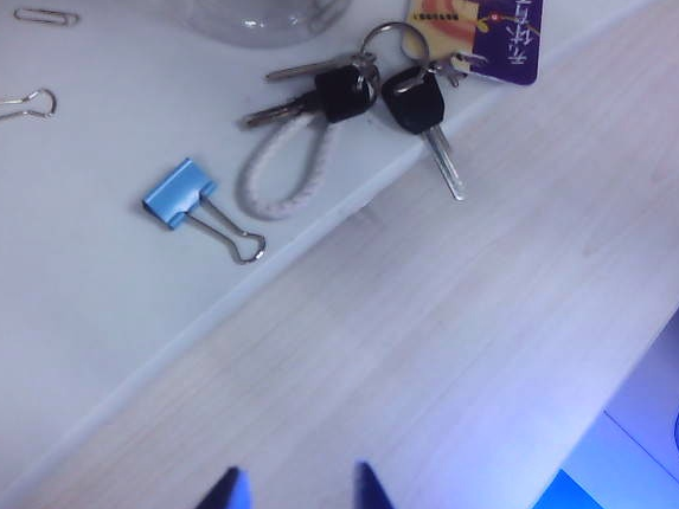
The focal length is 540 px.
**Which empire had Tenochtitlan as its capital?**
The Aztec Empire

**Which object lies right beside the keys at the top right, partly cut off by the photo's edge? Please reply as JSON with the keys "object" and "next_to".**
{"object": "purple and yellow printed card", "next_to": "keys"}

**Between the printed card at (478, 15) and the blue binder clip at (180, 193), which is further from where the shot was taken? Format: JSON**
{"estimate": "printed card"}

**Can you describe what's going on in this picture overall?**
A white surface holds a few everyday items, including a bunch of keys, a blue binder clip, a paper clip and a colourful card, with the base of a clear container at the top. Beyond its diagonal edge is a pale wood-grain surface, with a bluish glow in the lower right corner. Two blurry dark tips, probably the gripper's, poke in at the bottom.

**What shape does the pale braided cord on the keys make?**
It forms a long, narrow loop with a rounded end.

